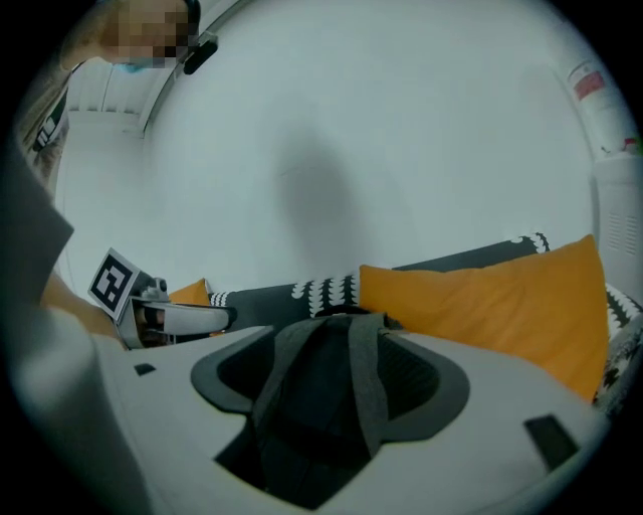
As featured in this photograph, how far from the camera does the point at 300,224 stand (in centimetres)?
48.0

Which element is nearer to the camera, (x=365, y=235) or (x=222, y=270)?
(x=365, y=235)

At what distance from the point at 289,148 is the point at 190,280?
1121 mm

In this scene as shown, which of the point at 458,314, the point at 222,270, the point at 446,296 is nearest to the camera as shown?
the point at 458,314

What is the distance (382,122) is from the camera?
31.8 cm

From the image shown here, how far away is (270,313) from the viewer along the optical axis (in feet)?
1.69

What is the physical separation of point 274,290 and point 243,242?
9.59 inches

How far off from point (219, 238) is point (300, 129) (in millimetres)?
597

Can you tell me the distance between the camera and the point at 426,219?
1.132ft

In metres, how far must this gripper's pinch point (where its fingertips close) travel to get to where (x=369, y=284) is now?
0.24

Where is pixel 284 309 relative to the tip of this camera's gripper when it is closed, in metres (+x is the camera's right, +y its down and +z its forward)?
(-0.119, 0.130, 0.381)

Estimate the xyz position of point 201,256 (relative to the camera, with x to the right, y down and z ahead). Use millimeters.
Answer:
(-719, 12, 764)

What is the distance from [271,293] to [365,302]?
369mm

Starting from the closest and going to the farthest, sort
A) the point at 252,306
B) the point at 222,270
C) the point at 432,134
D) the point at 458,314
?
the point at 458,314, the point at 432,134, the point at 252,306, the point at 222,270

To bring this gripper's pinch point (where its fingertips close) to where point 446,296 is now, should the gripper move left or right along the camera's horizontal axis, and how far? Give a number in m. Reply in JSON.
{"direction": "right", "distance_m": 0.212}

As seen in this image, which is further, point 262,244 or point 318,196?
point 262,244

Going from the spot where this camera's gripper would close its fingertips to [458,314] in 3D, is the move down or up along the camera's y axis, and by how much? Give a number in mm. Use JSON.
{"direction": "down", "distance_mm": 37}

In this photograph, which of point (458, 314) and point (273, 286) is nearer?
point (458, 314)

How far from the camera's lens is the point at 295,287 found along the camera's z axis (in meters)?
0.50

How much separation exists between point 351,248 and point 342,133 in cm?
34.1

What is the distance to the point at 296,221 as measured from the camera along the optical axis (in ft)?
1.58

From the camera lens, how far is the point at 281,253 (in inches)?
21.05

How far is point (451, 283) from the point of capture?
0.21m

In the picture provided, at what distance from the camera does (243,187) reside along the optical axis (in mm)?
531

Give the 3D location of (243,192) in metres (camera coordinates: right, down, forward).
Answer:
(-0.311, -0.248, 0.537)

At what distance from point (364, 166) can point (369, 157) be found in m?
0.03

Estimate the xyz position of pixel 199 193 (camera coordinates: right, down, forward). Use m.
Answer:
(-0.660, -0.331, 0.651)
